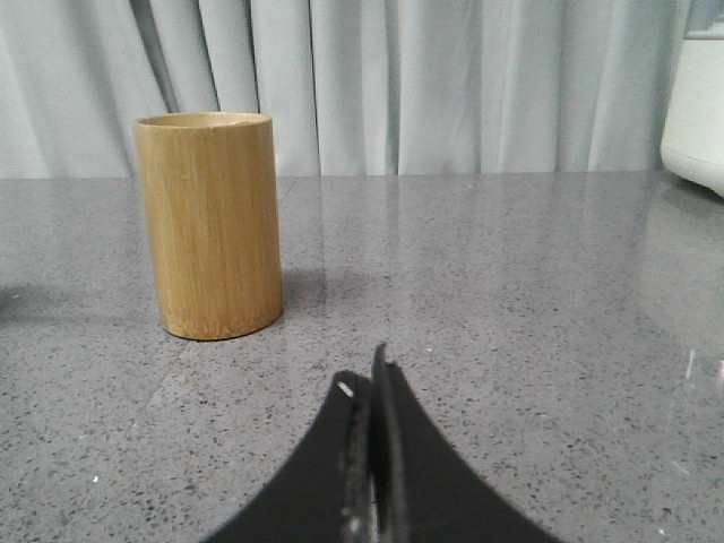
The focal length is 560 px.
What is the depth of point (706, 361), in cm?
31.3
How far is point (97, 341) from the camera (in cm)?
35.4
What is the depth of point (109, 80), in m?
0.735
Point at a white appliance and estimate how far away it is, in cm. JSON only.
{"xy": [697, 95], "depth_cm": 59.3}
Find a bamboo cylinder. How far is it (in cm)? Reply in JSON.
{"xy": [210, 223], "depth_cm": 32.1}
